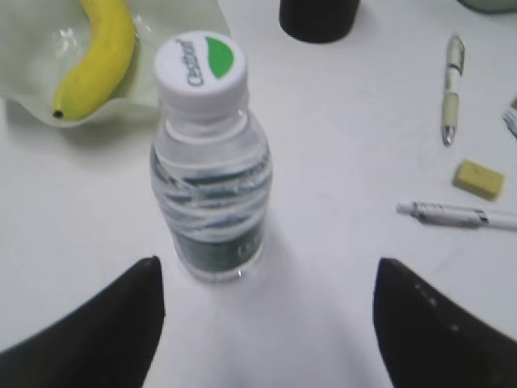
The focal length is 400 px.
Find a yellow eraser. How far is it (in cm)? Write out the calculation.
Pixel: (474, 178)
Endpoints: (473, 193), (484, 167)
Size in the image = sqrt((484 - 473)^2 + (193 - 167)^2) = 28 px
Physical size ≈ 2.2 cm
Distance = focal length * physical size / size in the image = 400 * 2.2 / 28 = 31.4 cm
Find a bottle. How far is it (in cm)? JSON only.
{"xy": [211, 159], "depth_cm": 15.6}
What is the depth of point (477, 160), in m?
0.33
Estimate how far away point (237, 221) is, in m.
0.19
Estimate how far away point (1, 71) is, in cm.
32.4
